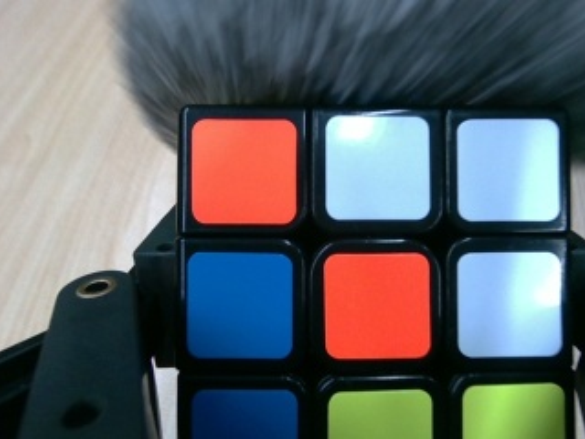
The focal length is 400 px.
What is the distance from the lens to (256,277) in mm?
70

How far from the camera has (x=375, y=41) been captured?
7.2 cm

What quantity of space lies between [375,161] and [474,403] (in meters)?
0.045

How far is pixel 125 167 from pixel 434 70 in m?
0.195

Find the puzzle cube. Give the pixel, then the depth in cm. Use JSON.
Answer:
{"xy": [377, 275], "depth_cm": 6.8}

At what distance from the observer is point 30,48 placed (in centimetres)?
30.6

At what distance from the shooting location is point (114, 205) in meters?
0.216

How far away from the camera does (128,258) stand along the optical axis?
19.8 centimetres

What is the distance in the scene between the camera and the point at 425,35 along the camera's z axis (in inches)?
2.75

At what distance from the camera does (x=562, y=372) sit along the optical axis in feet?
0.212

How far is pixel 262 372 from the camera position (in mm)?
70

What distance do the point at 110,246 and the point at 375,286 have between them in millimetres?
171

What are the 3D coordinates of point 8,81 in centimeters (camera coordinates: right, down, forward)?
(-19.7, -9.6, 29.0)

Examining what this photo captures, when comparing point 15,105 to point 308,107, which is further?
point 15,105

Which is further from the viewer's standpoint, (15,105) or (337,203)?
(15,105)

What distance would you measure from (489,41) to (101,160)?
220 mm

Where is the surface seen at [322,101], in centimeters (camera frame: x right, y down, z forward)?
(0.6, -2.1, 7.2)
